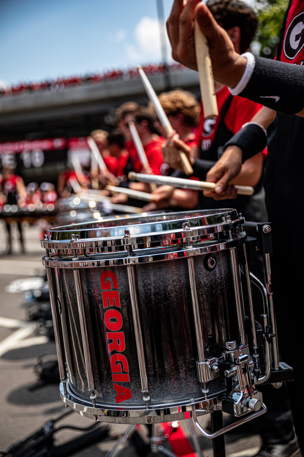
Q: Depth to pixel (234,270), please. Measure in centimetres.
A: 115.2 cm
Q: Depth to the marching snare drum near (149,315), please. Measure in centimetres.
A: 110.3 cm
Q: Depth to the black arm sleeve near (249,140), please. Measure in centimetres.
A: 135.2 cm
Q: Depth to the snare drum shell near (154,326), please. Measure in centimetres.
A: 110.3 cm
